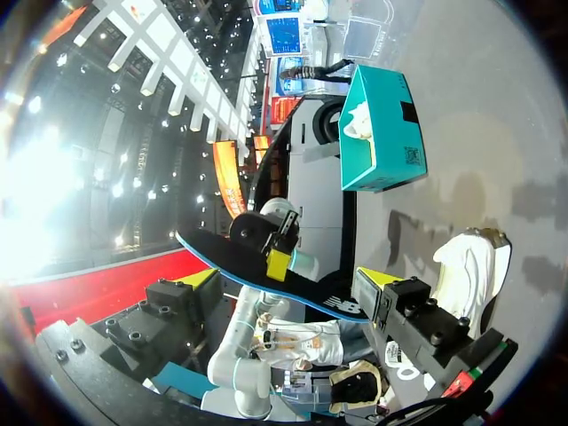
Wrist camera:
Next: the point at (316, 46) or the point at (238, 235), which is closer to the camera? point at (238, 235)
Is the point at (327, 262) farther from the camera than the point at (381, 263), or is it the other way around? point at (327, 262)
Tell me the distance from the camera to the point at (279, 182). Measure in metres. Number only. 2.821
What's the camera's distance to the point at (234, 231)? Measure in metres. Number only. 0.306
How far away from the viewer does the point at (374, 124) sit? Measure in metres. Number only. 0.355
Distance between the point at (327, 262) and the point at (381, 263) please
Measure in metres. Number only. 2.093
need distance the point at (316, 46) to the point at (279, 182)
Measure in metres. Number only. 5.300
